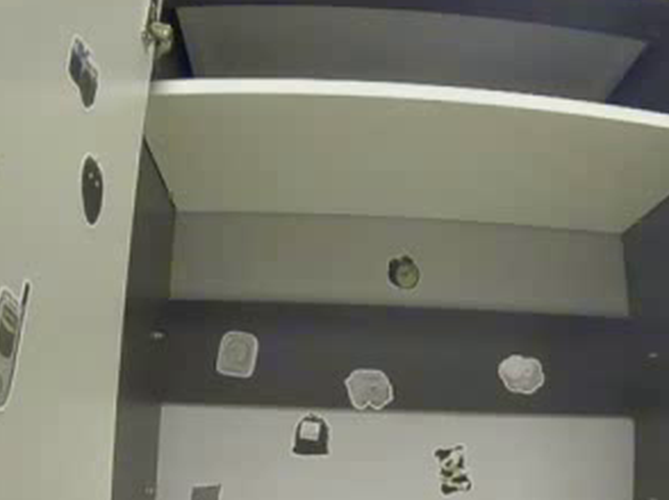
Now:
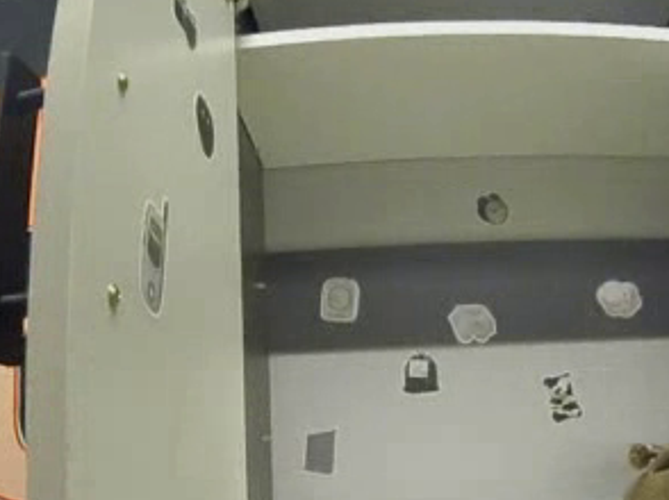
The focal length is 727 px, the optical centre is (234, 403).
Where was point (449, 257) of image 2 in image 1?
[354, 319]
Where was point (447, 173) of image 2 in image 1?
[362, 232]
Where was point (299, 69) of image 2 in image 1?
[216, 116]
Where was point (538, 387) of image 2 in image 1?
[429, 457]
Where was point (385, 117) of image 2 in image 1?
[303, 170]
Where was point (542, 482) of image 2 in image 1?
out of view
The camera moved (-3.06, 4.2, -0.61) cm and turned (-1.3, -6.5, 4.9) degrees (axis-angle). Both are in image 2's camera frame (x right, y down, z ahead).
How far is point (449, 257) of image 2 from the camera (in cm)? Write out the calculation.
Same point in image 1: (354, 319)
Lens distortion: too large to triangulate
Estimated depth ≈ 73.7 cm
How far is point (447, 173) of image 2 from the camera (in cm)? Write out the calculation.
Same point in image 1: (362, 232)
Lens distortion: too large to triangulate
Estimated depth ≈ 74.0 cm
